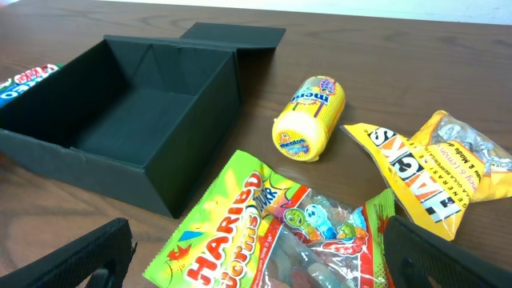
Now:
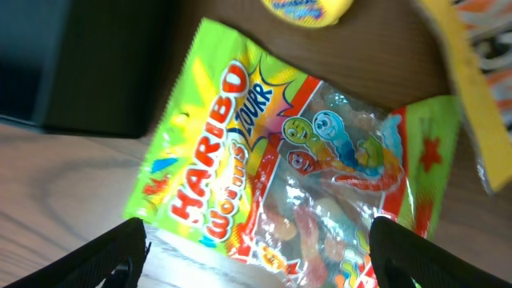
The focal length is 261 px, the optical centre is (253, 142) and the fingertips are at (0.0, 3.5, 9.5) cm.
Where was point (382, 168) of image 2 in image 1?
[354, 237]
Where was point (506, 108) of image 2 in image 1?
[422, 199]
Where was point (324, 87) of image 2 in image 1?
[312, 192]
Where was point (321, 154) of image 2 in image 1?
[312, 235]
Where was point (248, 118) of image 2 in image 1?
[260, 203]
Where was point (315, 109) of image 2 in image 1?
[306, 204]
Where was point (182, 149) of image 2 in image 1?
[207, 226]
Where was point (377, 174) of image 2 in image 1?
[351, 239]
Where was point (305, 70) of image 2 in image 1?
[299, 183]
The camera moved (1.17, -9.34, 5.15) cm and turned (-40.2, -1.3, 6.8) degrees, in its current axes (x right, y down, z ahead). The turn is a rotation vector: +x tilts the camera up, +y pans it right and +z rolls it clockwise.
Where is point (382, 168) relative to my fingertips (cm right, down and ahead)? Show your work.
In image 1: (354, 237)
Lens distortion: small
Without the rotation = (354, 237) rotated by (40.2, 1.3, -6.8) degrees = (362, 33)
Parallax in y = 33 − 168 = -135 px
Pixels from centre = 33 − 142 = -109 px
Depth = (focal length × move down − pixels from centre × move ahead) / parallax = (261 × (-9.34) − (-109) × 5.15) / (-135) = (-2437.74 − (-561.35)) / (-135) = -1876.39 / (-135) = 13.9 cm
Right of the camera = (x − centre x) × depth / focal length = (382 − 253) × 13.9 / 261 = 6.9 cm
Down from the camera = (y − centre y) × depth / focal length = (168 − 142) × 13.9 / 261 = 1.4 cm
From the fingertips = (right, down, depth) − fingertips = (6.9, 1.4, 13.9) − (0.0, 3.5, 9.5) = (6.9, -2.1, 4.4) cm
Is that point where the fingertips would close? no
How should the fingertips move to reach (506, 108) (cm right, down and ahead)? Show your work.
In image 1: (422, 199)
Lens distortion: small
Without the rotation = (422, 199) rotated by (40.2, 1.3, -6.8) degrees = (449, -23)
Parallax in y = -23 − 108 = -131 px
Pixels from centre = -23 − 142 = -165 px
Depth = (focal length × move down − pixels from centre × move ahead) / parallax = (261 × (-9.34) − (-165) × 5.15) / (-131) = (-2437.74 − (-849.75)) / (-131) = -1587.99 / (-131) = 12.1 cm
Right of the camera ≈ 11.9 cm
Down from the camera ≈ -1.6 cm
From the fingertips = (right, down, depth) − fingertips = (11.9, -1.6, 12.1) − (0.0, 3.5, 9.5) = (11.9, -5.1, 2.6) cm
Is that point where the fingertips would close? no
